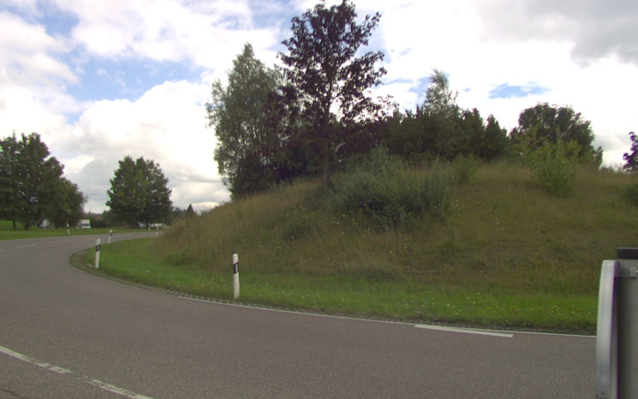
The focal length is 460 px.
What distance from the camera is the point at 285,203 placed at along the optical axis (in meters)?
21.6

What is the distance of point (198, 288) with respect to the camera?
12304 millimetres

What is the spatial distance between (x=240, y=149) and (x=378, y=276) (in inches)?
751

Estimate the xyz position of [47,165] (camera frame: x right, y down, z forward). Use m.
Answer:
(-30.88, -3.79, 50.05)

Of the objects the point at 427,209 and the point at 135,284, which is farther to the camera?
the point at 427,209

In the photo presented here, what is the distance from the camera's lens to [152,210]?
71.0m

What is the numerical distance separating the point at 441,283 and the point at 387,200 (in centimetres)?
407

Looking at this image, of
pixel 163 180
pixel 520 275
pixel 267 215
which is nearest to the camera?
pixel 520 275

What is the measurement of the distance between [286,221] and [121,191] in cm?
5453

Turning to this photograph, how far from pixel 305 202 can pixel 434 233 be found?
260 inches

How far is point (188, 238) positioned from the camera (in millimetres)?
21894

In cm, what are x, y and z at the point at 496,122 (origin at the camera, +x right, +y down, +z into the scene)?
(1097, -463, 2969)

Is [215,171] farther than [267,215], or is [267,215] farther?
[215,171]

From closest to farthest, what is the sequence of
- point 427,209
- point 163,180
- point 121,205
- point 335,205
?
1. point 427,209
2. point 335,205
3. point 121,205
4. point 163,180

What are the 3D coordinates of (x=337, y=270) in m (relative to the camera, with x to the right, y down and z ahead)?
(0.56, 2.08, 13.87)

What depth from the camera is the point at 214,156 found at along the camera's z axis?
97.6 ft

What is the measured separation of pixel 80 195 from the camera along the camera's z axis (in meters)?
64.4

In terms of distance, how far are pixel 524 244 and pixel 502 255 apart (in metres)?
0.96

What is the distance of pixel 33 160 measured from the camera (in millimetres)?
48474

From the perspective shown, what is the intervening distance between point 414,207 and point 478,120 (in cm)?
1544

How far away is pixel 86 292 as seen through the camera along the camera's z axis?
1084 cm

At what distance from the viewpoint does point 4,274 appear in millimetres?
13808

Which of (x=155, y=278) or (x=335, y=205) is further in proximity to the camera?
(x=335, y=205)
